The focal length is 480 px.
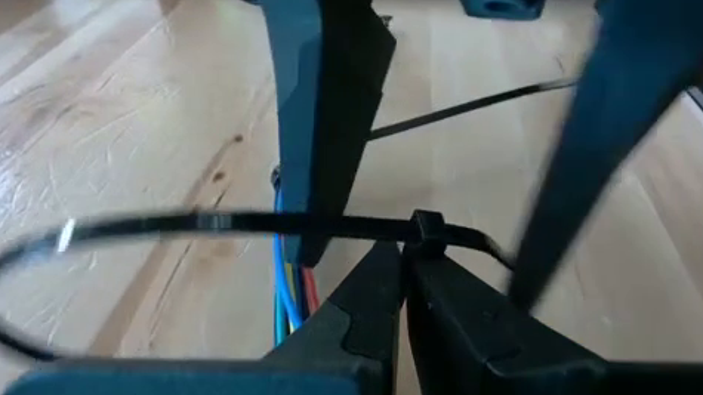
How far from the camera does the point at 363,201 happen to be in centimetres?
18.6

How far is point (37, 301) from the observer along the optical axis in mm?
148

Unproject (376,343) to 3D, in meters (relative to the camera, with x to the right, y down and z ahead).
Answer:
(0.003, 0.018, 0.061)

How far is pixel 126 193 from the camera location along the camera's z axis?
7.31 inches

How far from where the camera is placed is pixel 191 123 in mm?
223

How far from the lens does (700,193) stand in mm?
195

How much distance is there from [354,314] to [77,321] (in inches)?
4.40

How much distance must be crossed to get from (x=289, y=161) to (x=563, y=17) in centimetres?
30.2

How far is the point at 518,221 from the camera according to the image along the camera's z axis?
180mm

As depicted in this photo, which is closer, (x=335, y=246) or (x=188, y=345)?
(x=188, y=345)

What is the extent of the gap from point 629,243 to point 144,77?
0.789 ft

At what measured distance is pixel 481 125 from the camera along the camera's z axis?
9.00 inches

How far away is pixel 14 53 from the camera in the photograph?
272mm

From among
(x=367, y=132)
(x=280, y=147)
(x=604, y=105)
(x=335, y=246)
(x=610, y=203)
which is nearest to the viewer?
(x=604, y=105)

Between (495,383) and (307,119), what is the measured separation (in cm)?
7.1

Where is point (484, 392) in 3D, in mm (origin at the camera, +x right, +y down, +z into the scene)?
(16, 23, 58)

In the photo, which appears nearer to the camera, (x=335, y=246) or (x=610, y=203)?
(x=335, y=246)

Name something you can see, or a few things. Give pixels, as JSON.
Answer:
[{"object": "dark ziptie", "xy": [98, 227]}]
